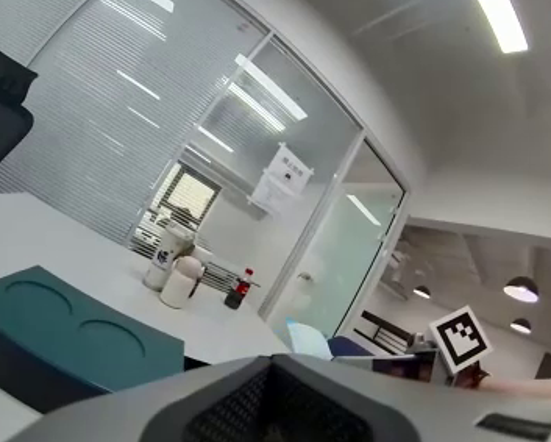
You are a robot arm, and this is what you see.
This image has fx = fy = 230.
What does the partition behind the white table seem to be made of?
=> It seems to be made of glass panels set in a pale frame.
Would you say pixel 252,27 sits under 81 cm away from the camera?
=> no
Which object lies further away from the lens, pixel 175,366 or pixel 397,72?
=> pixel 397,72
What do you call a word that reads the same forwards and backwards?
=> A palindrome
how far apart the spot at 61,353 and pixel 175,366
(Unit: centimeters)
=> 13
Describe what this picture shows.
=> A tilted view of an office shows a white table with a few bottles or containers on it, a dark green chair back, a glass partition with a paper notice, and a black-and-white square marker on the right.
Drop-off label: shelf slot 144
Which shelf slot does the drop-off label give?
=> Slot 144
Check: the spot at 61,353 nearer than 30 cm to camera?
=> yes
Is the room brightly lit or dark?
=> It is fairly bright, with long ceiling lights that also show up as reflections in the glass.
